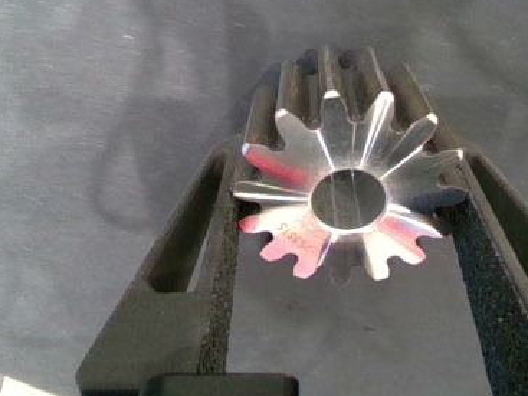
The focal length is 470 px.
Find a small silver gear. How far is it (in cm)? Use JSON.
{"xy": [350, 167], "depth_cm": 9.8}
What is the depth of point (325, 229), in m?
0.104
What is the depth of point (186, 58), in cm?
12.1
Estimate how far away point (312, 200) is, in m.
0.101
